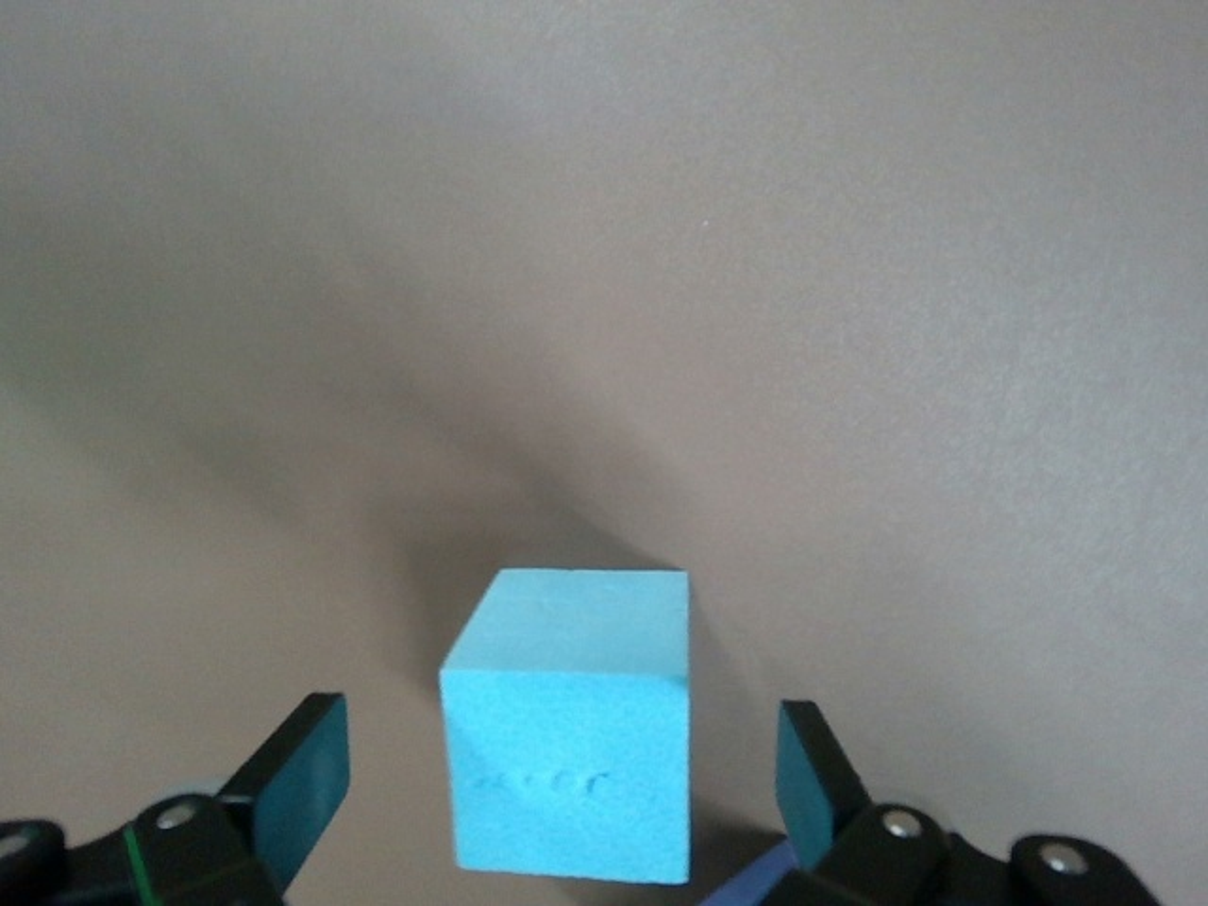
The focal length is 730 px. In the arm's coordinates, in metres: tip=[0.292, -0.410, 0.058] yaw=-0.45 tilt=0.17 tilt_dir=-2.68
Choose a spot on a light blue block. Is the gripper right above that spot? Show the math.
Light blue block: pixel (572, 721)
Going straight down, the gripper lands at: (568, 723)
Error right in the picture: about 0.001 m
Error up in the picture: about 0.000 m
Picture right, in the arm's axes = (cos(yaw), sin(yaw)) = (cos(-0.45), sin(-0.45)) = (0.900, -0.435)
Picture up, in the arm's axes = (-sin(yaw), cos(yaw)) = (0.435, 0.900)
Move = error right * picture right + error up * picture up = 0.001 * (0.900, -0.435) + 0.000 * (0.435, 0.900) = (0.001, 0.000) m
New position = tip + move = (0.292, -0.410) + (0.001, 0.000) = (0.293, -0.410) m
Distance to move = sqrt(0.001^2 + 0.000^2) = 0.001 m
Lined up (within 0.02 m)? 0.001 < 0.02, so yes
